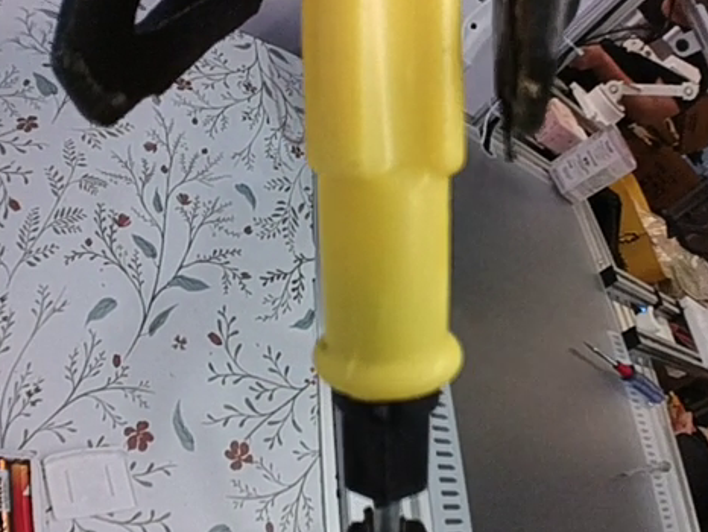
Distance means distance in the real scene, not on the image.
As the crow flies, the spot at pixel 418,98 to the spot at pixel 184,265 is 33.2 centimeters.
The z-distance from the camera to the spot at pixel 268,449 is 31.4 centimeters.
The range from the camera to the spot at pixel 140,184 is 37.1 centimeters.
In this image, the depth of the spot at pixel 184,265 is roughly 35.6 centimeters.
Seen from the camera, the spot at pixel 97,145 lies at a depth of 36.6 centimeters.
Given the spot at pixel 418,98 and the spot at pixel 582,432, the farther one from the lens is the spot at pixel 582,432.
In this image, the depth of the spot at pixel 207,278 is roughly 36.0 centimeters.
